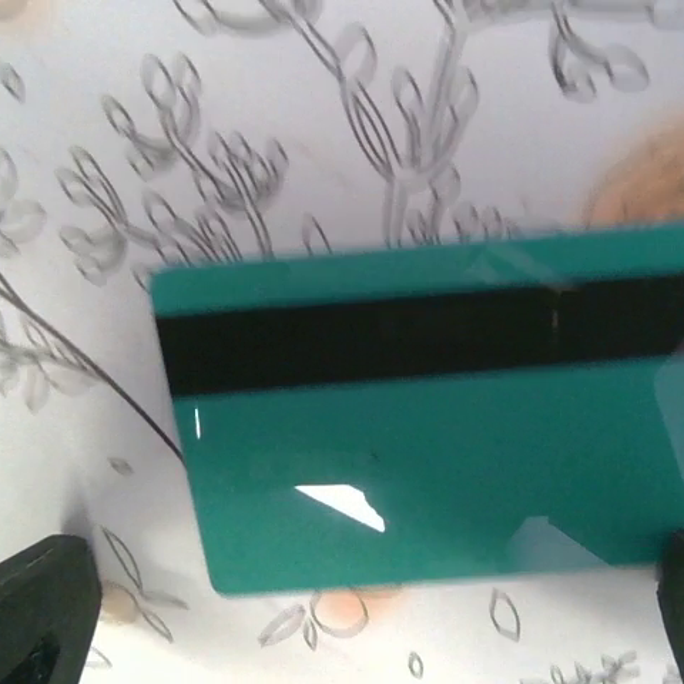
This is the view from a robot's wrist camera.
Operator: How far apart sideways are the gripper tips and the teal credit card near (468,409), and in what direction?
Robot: 1.2 cm to the right
